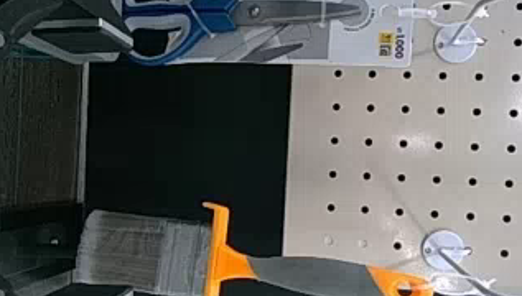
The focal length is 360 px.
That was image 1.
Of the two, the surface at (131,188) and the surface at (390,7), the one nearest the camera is the surface at (390,7).
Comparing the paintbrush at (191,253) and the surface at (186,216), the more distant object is the surface at (186,216).
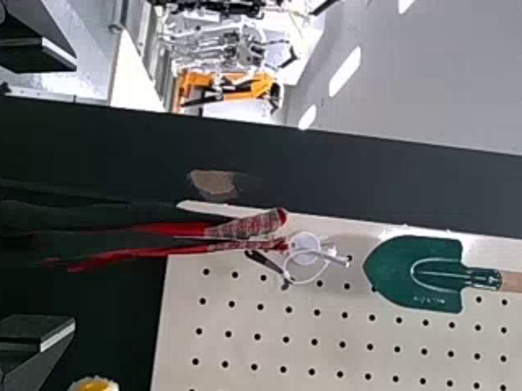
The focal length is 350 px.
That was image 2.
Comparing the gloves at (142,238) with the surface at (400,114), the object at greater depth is the surface at (400,114).
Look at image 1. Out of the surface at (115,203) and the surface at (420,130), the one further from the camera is the surface at (115,203).
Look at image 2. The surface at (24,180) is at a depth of 37.8 cm.
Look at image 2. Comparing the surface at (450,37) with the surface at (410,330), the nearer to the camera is the surface at (410,330).
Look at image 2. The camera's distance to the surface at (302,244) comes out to 36.6 cm.
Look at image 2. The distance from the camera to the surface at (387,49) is 219.6 cm.
